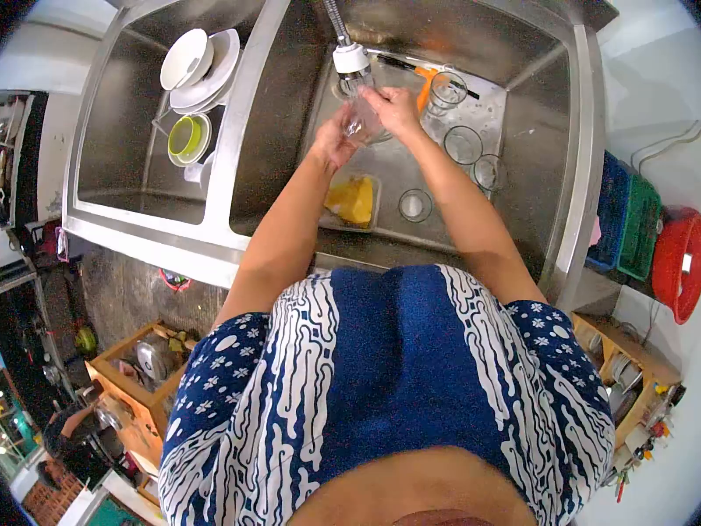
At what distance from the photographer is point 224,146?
0.355 m

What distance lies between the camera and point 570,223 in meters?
0.320

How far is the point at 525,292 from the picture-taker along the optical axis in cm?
24.6

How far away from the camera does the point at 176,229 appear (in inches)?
15.26

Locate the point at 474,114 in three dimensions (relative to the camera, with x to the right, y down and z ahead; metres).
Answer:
(0.312, -0.379, 0.556)

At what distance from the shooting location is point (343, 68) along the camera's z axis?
12.18 inches

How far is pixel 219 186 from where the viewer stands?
1.216 ft

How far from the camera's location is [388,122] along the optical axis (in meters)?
0.353

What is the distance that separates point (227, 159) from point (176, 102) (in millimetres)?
424

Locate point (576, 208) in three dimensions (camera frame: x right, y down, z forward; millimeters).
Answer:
(358, -89, 310)

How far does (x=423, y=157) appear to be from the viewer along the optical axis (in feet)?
1.150

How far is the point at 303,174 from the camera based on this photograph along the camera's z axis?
372 millimetres

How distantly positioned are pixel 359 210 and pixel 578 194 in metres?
0.427

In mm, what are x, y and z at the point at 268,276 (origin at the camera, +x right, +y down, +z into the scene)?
(-97, 16, 307)
